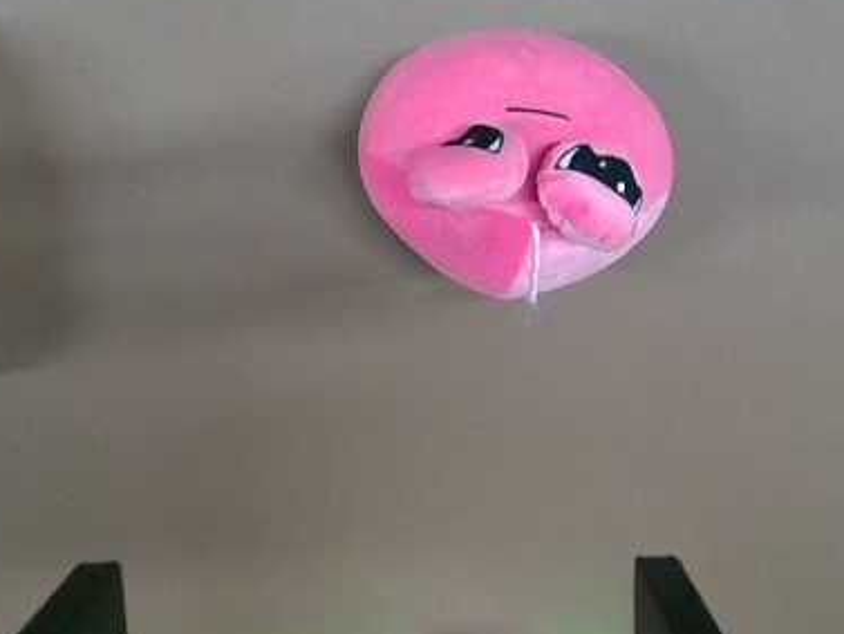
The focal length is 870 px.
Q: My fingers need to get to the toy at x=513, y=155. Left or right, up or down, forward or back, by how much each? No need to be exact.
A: 5 cm right, 8 cm up, 27 cm forward.
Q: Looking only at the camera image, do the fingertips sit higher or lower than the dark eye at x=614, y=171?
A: Lower.
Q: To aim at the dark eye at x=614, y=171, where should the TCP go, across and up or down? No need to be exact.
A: 10 cm right, 7 cm up.
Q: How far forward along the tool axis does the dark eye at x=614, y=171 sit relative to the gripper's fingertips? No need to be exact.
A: 28 cm.
